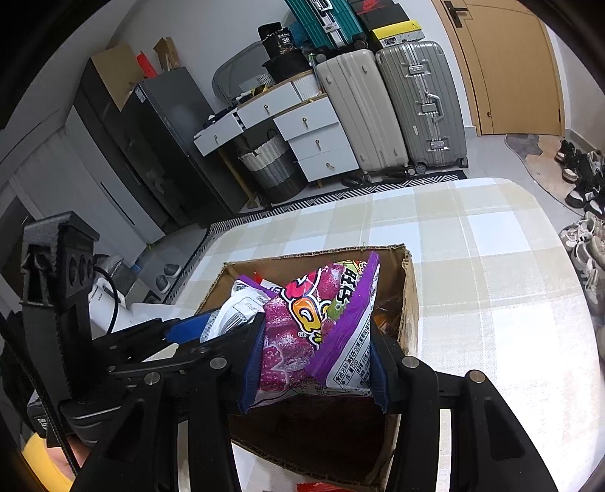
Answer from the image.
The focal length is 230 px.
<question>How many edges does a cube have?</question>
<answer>12 edges</answer>
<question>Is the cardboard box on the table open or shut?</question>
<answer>Open</answer>
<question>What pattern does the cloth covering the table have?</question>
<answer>It has a checked pattern of pale squares.</answer>
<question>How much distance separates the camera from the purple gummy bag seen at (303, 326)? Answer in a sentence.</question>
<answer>The z-distance from the camera to the purple gummy bag seen at (303, 326) is 4.5 inches.</answer>
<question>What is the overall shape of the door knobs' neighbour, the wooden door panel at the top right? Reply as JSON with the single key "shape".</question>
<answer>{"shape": "rectangular"}</answer>
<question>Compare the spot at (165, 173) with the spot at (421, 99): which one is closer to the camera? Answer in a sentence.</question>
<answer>In the comparison between the spot at (165, 173) and the spot at (421, 99), the closer to the camera is the spot at (421, 99).</answer>
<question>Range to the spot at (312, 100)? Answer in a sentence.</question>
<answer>The spot at (312, 100) lies at roughly 43.7 inches from the camera.</answer>
